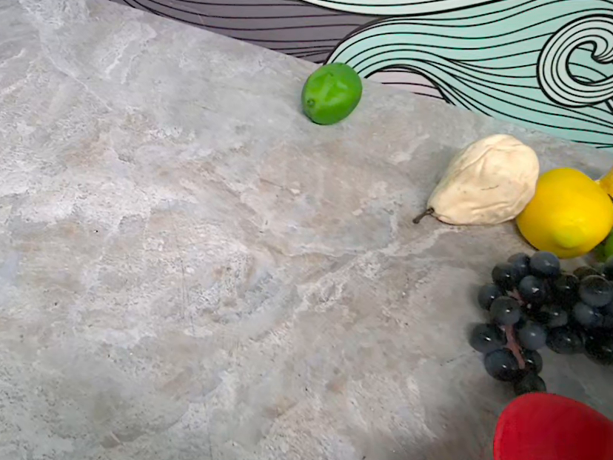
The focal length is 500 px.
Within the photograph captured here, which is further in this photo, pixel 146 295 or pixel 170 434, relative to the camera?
pixel 146 295

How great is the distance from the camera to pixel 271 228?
0.382 m

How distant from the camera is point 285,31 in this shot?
0.576 metres

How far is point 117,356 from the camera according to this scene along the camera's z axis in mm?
280

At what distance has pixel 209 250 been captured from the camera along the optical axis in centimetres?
35.0

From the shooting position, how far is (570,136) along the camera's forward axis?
2.153ft

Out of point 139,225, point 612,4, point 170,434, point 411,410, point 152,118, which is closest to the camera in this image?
point 170,434

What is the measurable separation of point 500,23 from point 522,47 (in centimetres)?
3.9

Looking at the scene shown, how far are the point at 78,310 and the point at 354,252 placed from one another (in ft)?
0.674

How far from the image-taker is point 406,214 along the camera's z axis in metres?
0.446

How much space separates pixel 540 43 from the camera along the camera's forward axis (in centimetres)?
58.5

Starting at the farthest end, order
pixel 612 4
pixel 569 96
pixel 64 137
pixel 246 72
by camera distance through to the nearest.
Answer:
pixel 569 96 → pixel 612 4 → pixel 246 72 → pixel 64 137

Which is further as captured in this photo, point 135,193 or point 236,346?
point 135,193

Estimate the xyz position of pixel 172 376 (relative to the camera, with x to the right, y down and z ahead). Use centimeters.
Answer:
(-7.9, 7.9, 28.4)

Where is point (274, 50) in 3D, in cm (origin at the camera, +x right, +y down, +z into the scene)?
(-4.2, -20.4, 59.3)

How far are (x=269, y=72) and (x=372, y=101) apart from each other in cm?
11.7

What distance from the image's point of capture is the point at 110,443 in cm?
25.2

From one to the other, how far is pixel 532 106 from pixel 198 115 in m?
0.412

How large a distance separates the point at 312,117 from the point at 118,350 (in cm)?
28.7

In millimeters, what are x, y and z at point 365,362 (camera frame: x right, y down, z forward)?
(35, 79, 334)

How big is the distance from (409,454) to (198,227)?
191 mm

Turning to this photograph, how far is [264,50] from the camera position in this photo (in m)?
0.552

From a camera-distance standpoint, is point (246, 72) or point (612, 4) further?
point (612, 4)
